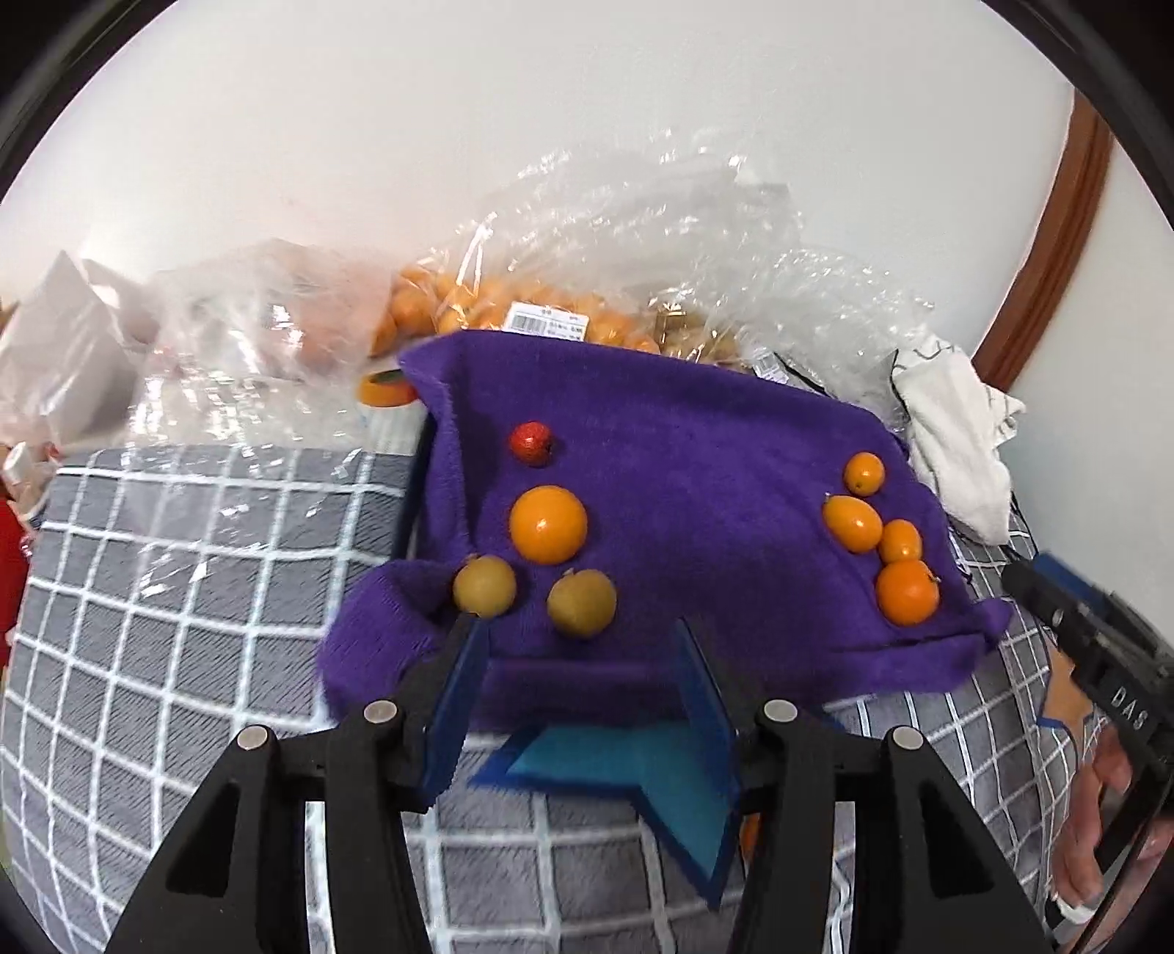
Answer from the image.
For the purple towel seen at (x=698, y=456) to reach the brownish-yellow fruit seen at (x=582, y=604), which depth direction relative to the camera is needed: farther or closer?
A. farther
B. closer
B. closer
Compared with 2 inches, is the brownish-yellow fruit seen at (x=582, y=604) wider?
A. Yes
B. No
B. No
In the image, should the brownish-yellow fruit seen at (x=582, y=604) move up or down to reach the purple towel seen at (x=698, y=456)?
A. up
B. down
A. up
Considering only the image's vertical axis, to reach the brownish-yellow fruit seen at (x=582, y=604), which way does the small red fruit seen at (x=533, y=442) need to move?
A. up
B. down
B. down
